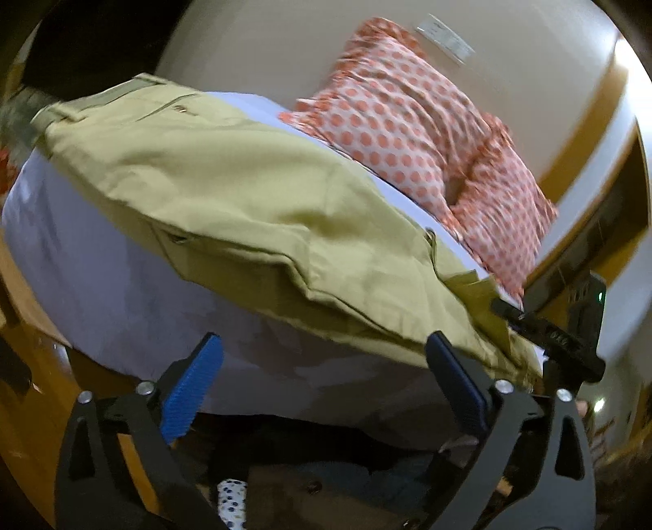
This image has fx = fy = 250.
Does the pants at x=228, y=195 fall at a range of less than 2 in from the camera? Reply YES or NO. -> NO.
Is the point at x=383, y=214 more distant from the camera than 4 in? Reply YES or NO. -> YES.
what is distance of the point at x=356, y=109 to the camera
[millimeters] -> Roughly 463 mm from the viewpoint.
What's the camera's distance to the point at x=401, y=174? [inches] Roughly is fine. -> 21 in or so.
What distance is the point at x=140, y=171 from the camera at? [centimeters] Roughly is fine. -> Roughly 11 cm.
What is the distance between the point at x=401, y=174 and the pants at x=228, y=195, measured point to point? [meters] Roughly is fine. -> Best guess: 0.48 m.
